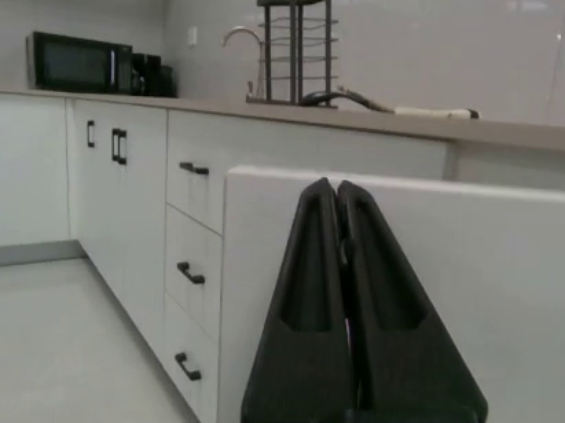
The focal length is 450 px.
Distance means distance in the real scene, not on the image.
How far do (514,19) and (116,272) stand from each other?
1.36 meters

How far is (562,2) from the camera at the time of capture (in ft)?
2.65

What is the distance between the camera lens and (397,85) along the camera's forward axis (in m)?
1.18

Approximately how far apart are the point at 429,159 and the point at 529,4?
26.51 inches

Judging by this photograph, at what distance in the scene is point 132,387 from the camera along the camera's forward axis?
3.750ft

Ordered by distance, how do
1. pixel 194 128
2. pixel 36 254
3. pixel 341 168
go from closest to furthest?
pixel 341 168, pixel 194 128, pixel 36 254

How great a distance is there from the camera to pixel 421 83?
3.652 ft

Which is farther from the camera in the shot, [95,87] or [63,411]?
[95,87]

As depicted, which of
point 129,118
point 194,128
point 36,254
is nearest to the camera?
point 194,128

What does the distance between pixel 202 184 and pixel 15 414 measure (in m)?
0.71

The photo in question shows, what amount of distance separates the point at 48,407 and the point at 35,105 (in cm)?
121.3

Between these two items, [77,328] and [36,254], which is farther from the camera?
[36,254]

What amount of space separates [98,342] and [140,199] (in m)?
0.47

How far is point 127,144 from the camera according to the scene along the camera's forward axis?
4.252ft

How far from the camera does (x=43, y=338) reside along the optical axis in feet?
4.49

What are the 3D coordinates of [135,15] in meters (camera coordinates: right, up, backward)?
(-0.793, 1.053, -2.405)

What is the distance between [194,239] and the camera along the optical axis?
0.94 m

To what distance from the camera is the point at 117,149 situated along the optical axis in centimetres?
137.7

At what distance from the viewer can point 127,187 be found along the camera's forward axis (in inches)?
52.35

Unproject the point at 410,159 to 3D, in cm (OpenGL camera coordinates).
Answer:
(12.9, 5.2, -44.5)

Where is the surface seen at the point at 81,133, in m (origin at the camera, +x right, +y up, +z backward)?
(-0.787, 0.304, -1.769)

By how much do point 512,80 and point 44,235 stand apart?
6.013ft

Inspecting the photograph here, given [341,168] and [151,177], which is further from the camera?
[151,177]
